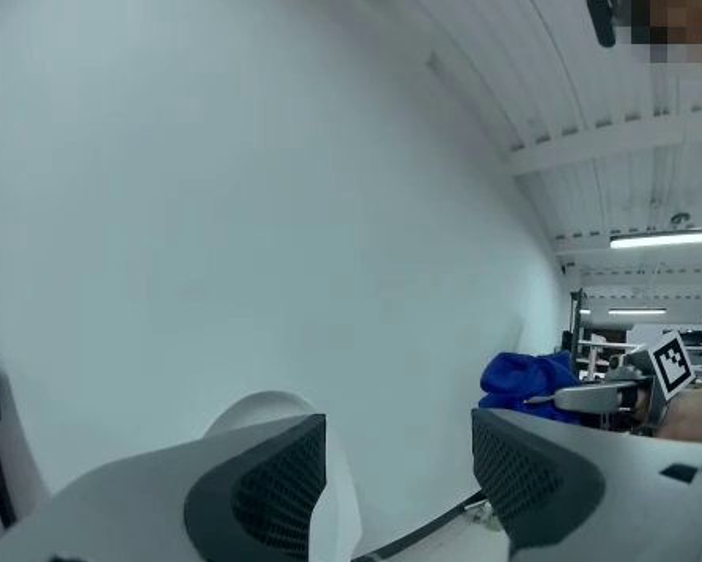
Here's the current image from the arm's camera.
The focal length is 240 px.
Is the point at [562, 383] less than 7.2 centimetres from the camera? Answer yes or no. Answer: No.
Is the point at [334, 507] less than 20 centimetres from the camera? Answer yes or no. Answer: No.
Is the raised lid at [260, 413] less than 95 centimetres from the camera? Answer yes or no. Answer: Yes.
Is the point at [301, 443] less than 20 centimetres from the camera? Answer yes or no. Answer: Yes.
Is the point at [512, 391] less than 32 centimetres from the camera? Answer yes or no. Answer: Yes.
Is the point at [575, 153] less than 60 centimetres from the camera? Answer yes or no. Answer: No.
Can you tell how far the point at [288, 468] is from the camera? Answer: 6.4 centimetres.
